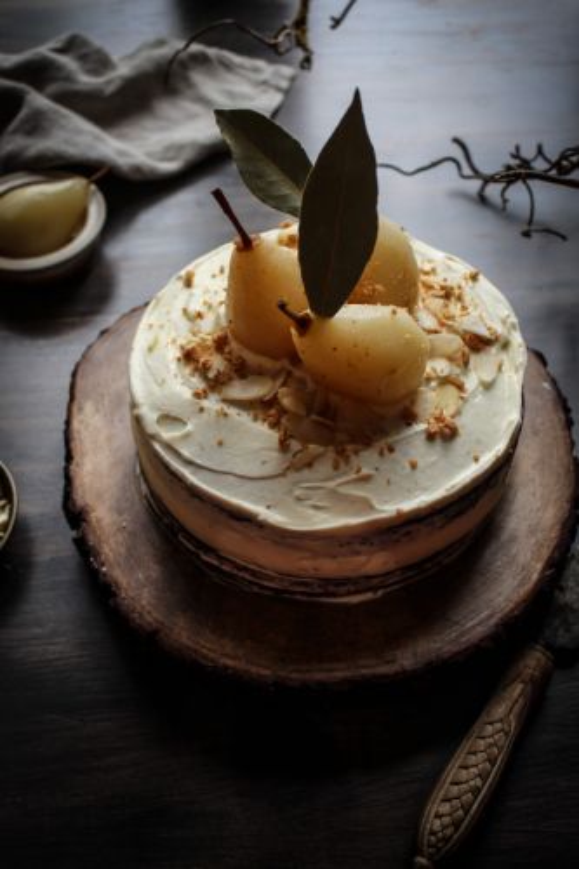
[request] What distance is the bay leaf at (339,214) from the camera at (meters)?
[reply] about 0.614 meters
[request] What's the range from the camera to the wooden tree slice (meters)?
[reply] about 0.689 meters
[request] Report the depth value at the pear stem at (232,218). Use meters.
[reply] about 0.618 meters
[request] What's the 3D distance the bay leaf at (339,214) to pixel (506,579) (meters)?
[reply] about 0.202 meters
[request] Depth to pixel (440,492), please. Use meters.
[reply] about 0.648 meters
